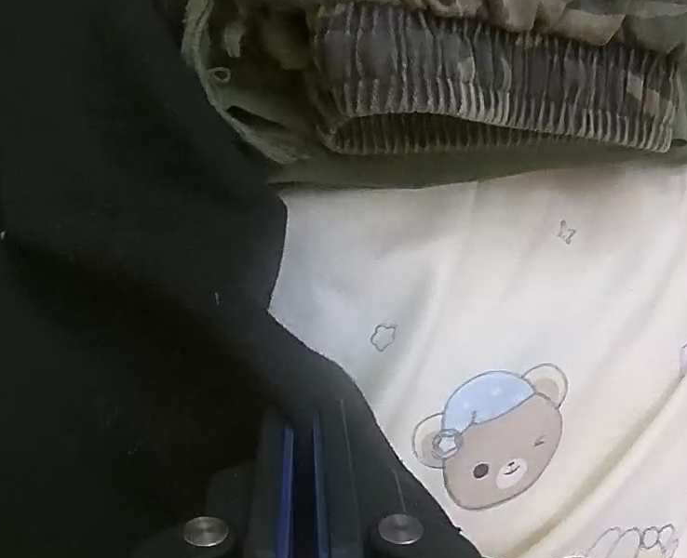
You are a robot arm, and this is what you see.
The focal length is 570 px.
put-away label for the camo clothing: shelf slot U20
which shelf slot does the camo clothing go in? slot U20
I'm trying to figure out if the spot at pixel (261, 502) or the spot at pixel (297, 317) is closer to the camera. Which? The spot at pixel (261, 502) sits closer.
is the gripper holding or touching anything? its jaws are up against the black fabric, but it's hard to tell if they're gripping it.
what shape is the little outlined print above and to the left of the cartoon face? a star
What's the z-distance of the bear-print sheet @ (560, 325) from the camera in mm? Estimated at 203 mm.
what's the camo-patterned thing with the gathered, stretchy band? a piece of clothing with an elastic cuff
